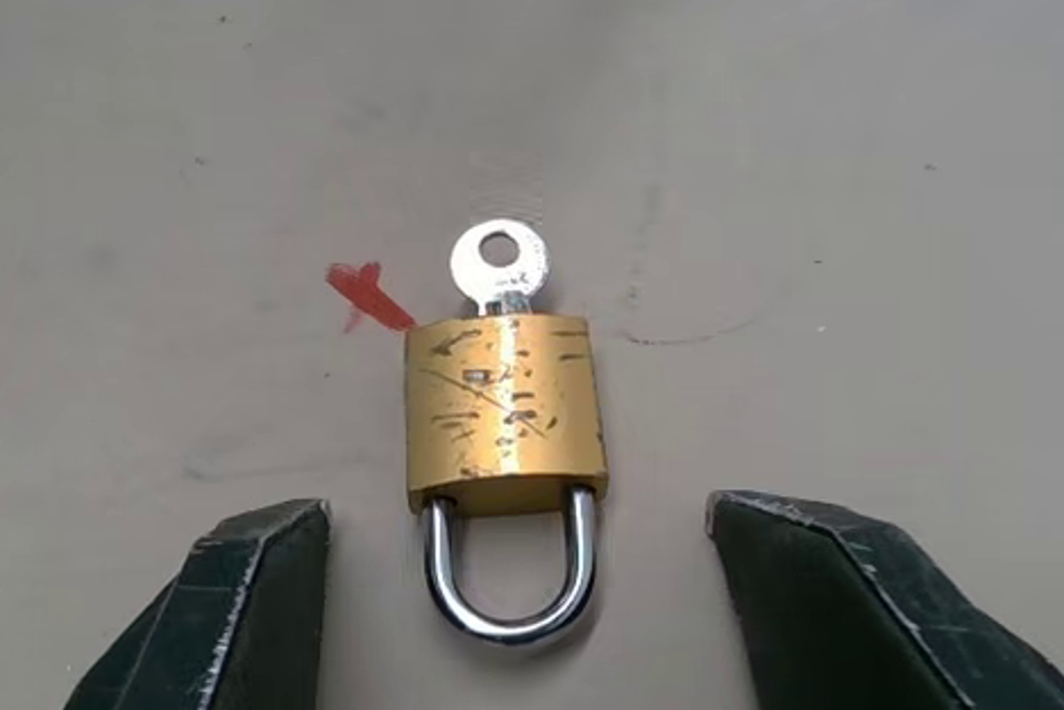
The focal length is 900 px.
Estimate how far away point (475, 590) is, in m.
0.11
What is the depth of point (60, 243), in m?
0.13
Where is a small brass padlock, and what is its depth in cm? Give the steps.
Position in the image: (502, 411)
Edges: (406, 436), (599, 428)
Size in the image = sqrt((599 - 406)^2 + (436 - 428)^2) = 193 px
Real size: about 2.3 cm
Distance from the camera = focal length * real size / size in the image = 900 * 2.3 / 193 = 10.7 cm
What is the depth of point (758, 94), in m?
0.13
